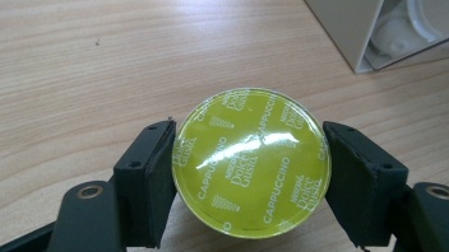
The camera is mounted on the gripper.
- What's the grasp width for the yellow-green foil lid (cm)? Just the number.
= 5.0
